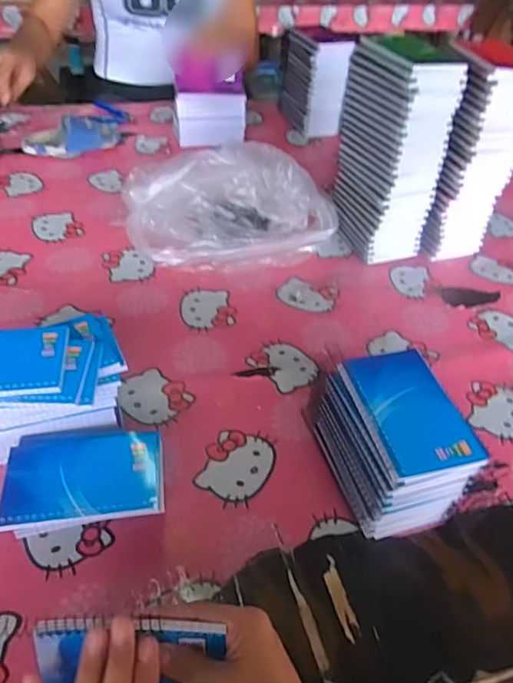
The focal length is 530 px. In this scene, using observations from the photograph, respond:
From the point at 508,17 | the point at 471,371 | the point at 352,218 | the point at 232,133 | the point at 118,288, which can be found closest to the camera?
the point at 471,371

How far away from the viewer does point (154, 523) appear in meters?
0.50

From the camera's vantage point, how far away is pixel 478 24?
7.392 ft

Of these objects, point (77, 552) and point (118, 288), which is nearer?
point (77, 552)

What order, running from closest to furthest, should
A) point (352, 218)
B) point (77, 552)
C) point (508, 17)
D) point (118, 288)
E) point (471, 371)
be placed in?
point (77, 552) → point (471, 371) → point (118, 288) → point (352, 218) → point (508, 17)

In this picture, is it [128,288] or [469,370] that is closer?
[469,370]

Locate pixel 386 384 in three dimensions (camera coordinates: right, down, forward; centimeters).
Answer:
(12.0, 4.0, 49.2)

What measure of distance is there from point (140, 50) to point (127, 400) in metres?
0.94

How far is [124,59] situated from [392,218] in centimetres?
80.7

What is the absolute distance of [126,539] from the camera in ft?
1.61

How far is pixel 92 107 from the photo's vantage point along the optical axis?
3.958 feet

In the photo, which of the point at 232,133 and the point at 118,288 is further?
the point at 232,133

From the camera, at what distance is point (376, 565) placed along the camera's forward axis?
0.49 meters

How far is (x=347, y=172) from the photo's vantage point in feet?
2.73

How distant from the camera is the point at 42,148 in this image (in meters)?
1.02

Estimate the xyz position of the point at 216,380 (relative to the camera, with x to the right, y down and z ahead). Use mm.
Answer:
(-48, 46, 635)

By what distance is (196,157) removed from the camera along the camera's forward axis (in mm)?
801

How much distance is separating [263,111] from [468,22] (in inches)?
64.70

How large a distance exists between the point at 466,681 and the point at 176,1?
1263 millimetres

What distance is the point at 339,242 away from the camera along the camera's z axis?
0.87m

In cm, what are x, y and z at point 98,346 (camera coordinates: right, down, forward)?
(-15.5, 0.5, 52.5)

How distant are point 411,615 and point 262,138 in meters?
1.03

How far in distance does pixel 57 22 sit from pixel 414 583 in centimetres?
130.1
